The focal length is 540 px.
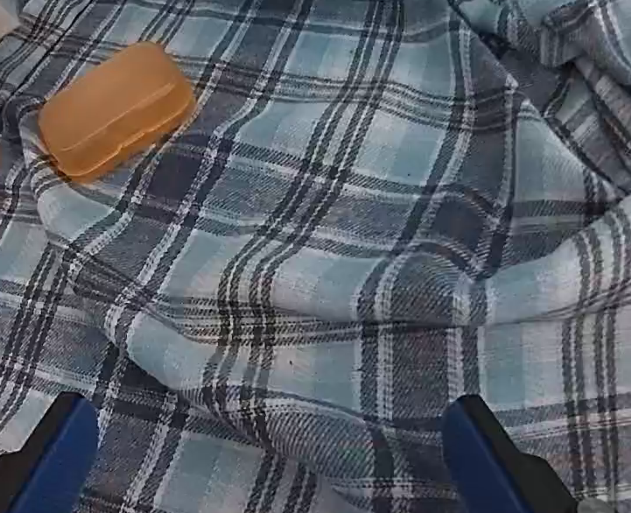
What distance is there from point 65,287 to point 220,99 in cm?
9.5

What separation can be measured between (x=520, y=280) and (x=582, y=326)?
0.034m

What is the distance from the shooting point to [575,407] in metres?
0.138

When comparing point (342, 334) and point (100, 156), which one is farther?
point (100, 156)

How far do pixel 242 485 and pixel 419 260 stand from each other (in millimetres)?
79

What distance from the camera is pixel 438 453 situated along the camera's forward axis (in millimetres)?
134

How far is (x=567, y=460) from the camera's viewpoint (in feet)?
0.423

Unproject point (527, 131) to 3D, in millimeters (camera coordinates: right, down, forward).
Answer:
(66, -38, 155)

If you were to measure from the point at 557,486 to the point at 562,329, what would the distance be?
0.078 m

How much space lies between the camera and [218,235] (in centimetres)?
17.8

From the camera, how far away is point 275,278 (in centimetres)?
15.2

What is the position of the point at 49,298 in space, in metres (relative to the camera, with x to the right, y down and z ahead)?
(-0.095, 0.015, 0.177)

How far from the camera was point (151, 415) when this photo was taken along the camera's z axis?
0.505 ft

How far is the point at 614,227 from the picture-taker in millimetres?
124

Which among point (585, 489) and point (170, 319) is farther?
point (170, 319)

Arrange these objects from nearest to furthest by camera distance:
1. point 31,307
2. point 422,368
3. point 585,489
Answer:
point 585,489 < point 422,368 < point 31,307

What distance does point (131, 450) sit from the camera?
150mm

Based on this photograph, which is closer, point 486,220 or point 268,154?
point 486,220

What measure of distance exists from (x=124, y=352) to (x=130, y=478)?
0.039 metres

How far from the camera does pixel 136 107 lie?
0.609 feet

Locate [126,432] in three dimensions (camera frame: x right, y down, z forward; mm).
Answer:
(-57, 55, 152)

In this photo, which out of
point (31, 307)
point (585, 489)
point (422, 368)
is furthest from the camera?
point (31, 307)

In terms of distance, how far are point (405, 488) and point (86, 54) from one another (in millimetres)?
235
